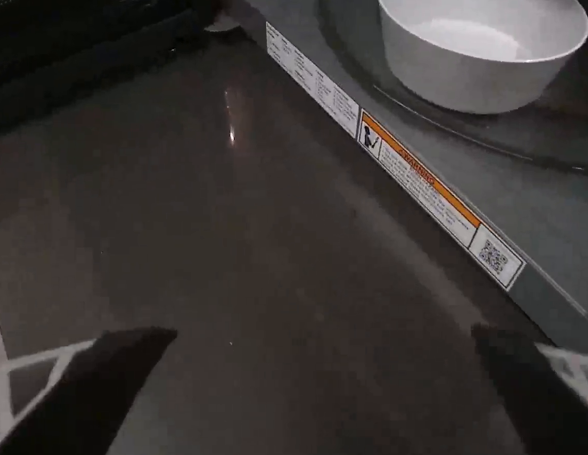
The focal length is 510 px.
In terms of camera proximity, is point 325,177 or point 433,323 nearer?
point 433,323

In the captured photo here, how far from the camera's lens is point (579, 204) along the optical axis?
0.247 m

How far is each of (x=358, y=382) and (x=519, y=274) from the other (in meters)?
0.097

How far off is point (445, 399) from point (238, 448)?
0.101 metres

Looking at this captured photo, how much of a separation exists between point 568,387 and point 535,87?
21.3 cm

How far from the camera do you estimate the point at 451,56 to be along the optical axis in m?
0.234

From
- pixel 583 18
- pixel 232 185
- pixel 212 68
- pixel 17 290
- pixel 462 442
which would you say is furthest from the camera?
pixel 212 68

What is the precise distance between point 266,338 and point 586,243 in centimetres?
16.8

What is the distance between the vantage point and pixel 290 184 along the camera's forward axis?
1.064 ft

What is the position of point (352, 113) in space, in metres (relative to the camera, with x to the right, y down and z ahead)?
(0.036, -0.073, 0.314)

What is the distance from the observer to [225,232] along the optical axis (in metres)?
0.302

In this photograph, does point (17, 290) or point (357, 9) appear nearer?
point (17, 290)

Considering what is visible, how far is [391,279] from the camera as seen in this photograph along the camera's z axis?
281 millimetres

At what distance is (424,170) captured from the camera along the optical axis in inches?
10.79

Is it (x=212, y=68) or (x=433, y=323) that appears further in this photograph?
(x=212, y=68)

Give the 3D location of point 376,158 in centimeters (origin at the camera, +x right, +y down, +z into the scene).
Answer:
(5.1, -4.4, 31.2)

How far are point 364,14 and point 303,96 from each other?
0.244ft

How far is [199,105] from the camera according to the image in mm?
371

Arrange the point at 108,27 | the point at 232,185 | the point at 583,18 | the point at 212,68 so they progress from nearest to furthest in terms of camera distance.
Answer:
the point at 583,18
the point at 232,185
the point at 108,27
the point at 212,68

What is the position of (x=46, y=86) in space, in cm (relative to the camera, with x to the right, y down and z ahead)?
(-18.1, -10.2, 35.5)

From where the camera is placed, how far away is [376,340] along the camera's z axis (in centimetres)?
26.0

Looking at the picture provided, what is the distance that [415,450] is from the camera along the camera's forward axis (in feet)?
0.743
